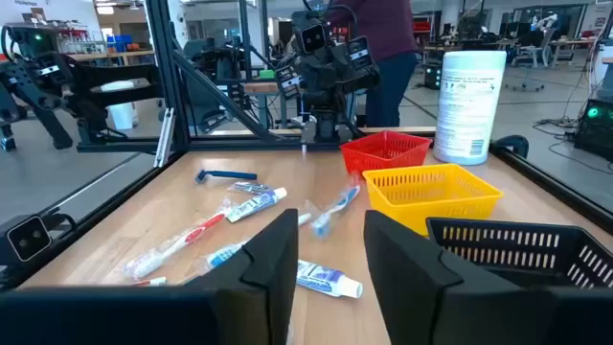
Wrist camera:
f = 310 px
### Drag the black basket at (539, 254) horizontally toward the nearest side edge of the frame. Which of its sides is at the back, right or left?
Left.

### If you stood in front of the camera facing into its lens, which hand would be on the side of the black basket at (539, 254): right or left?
Left.

